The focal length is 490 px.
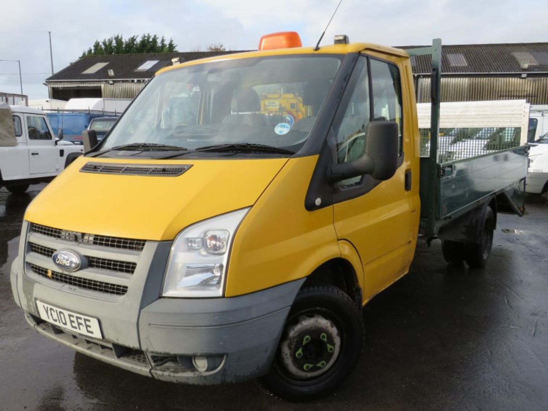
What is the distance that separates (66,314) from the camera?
2649 mm

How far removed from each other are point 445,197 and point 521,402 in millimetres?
1834

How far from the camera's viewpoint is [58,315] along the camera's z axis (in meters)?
2.70

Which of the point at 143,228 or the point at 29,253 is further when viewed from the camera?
the point at 29,253

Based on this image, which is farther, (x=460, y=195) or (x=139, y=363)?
(x=460, y=195)

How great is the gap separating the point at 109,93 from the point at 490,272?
33.3 m

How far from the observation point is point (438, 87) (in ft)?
14.3

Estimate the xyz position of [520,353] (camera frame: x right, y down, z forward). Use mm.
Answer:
(1928, 1157, 3841)

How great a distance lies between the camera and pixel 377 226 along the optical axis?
3.48 metres

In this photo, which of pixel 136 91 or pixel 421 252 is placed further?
pixel 136 91

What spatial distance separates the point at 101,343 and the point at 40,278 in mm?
597

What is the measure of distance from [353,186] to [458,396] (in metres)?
1.53

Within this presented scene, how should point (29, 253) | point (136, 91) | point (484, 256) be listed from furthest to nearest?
point (136, 91) > point (484, 256) > point (29, 253)

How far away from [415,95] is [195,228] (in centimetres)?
269

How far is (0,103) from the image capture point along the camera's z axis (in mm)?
10053

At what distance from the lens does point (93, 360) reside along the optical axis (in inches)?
140

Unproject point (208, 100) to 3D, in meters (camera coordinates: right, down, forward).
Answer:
(-0.48, -0.76, 3.55)

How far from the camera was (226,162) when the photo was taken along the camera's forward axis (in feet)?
9.18

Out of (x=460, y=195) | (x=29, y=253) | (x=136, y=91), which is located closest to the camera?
(x=29, y=253)

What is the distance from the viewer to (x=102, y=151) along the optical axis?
357cm

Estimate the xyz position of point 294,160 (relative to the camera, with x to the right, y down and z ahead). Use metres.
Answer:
(0.12, -0.25, 2.75)

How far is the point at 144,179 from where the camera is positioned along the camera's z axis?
9.24ft

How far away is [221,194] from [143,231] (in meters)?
0.44
